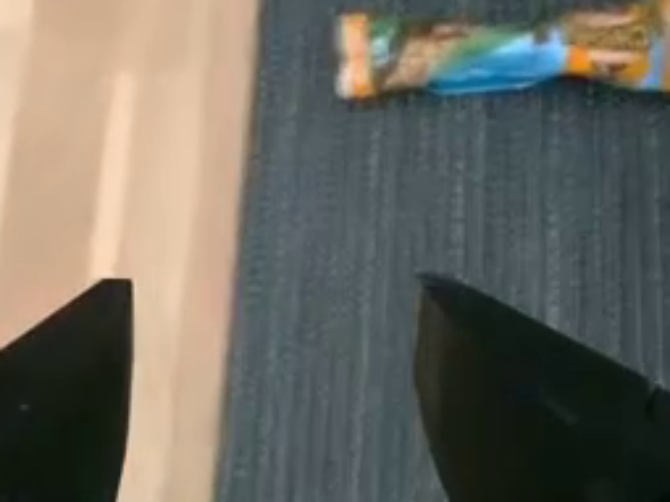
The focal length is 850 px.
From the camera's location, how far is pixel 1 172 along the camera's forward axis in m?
0.398

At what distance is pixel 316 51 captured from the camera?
0.397m

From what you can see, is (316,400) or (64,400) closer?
(64,400)

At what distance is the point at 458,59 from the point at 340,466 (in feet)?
0.572

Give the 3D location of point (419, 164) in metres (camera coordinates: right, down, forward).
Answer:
(0.035, -0.038, 0.384)

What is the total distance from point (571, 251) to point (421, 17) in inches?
4.79

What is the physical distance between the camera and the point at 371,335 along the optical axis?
376mm

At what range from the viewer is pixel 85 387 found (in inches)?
3.17

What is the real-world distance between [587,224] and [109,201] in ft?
0.688

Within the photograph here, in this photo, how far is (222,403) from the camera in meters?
0.374

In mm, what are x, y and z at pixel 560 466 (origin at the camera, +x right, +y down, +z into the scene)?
(18, 17, 77)

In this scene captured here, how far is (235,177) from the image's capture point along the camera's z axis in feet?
1.293

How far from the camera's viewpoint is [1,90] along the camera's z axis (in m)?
0.407

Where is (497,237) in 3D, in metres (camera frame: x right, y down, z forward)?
(0.066, -0.006, 0.377)

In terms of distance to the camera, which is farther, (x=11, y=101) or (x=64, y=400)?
(x=11, y=101)

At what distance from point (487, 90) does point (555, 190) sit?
0.050 m

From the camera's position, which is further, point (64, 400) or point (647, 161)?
point (647, 161)

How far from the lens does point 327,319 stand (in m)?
0.378

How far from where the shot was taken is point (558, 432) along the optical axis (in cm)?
7.6

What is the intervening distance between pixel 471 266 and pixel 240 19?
158mm

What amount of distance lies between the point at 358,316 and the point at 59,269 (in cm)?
14.0
